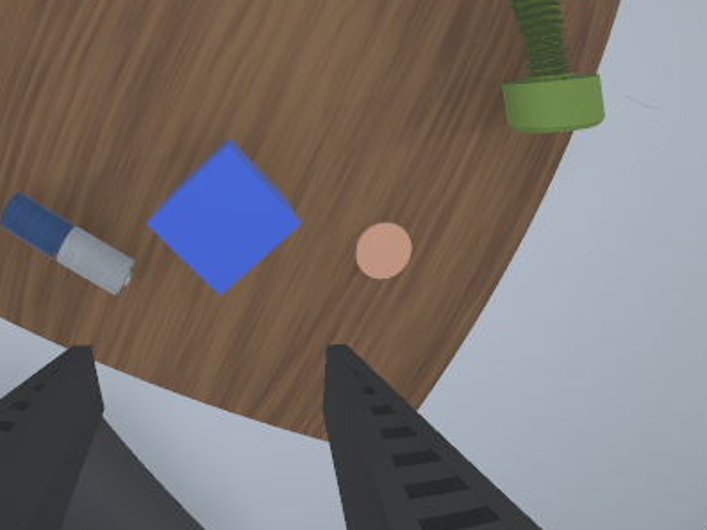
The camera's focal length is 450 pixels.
Which of the two, the point at (50, 322) or the block at (224, 218), is further from the camera?
Answer:
point at (50, 322)
is the battery at (66, 243) more distant from the lens than the point at (693, 111)
(yes/no)
Answer:
no
how far is the bolt at (547, 65) from the block at (224, 218) in real life
Give it in m. Number only.
Answer:
0.120
I'm trying to figure out if the point at (506, 129) or the bolt at (547, 65) is closer to the camera. Which?
Answer:
bolt at (547, 65)
